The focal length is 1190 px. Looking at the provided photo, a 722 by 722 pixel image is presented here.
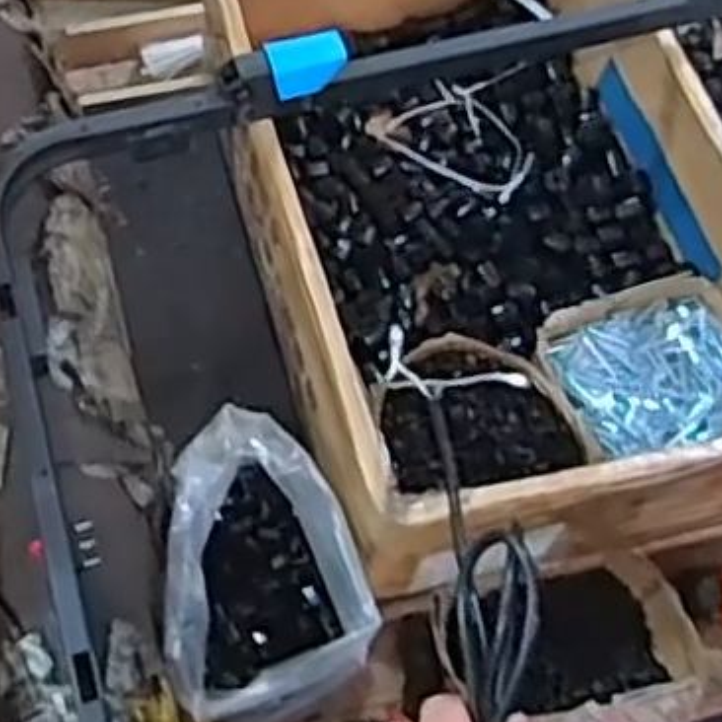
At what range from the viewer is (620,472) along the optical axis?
2.544 ft

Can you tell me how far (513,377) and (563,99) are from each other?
304 mm

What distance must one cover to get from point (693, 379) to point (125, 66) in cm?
60.6

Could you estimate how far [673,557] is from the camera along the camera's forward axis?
0.99 m

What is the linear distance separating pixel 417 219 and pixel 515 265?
0.303ft

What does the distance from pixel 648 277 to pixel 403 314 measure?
20.1cm

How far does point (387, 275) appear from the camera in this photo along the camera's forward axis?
99.0cm

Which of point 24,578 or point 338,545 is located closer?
point 24,578

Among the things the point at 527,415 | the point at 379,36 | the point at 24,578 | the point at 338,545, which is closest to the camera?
the point at 24,578

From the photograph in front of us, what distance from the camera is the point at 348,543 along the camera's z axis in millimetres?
775

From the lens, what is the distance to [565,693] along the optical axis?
0.86 metres

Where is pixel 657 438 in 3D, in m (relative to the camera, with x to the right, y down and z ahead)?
(0.211, 0.054, 0.892)

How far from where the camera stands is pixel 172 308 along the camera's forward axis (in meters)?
1.00

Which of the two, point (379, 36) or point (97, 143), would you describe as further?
point (379, 36)

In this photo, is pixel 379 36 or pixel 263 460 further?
pixel 379 36

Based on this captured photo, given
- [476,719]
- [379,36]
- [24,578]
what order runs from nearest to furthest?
[476,719] → [24,578] → [379,36]

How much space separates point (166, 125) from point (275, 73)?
0.277 feet

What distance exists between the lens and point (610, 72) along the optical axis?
3.420ft

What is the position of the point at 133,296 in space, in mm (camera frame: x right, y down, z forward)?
(-195, -55, 1000)

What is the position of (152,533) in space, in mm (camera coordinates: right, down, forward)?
(-135, 111, 770)

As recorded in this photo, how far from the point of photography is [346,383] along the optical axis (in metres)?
0.78

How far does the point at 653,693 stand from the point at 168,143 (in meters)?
0.49

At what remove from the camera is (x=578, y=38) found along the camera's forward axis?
3.276 ft
